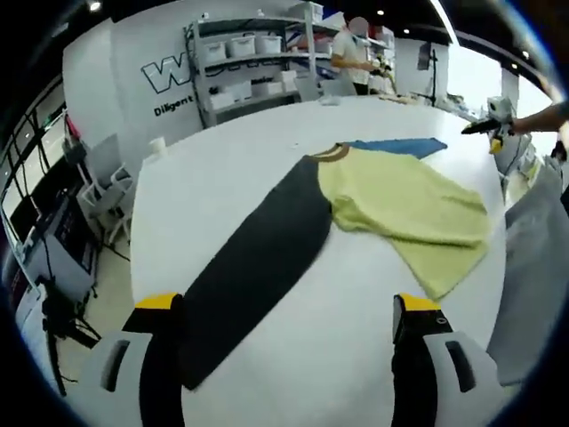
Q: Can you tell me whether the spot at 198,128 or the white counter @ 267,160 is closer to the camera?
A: The white counter @ 267,160.
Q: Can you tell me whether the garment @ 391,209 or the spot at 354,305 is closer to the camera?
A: The spot at 354,305.
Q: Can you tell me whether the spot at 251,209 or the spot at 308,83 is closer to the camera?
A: The spot at 251,209.
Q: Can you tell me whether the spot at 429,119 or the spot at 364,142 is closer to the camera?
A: The spot at 364,142.
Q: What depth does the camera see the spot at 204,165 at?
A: 49.0 cm.
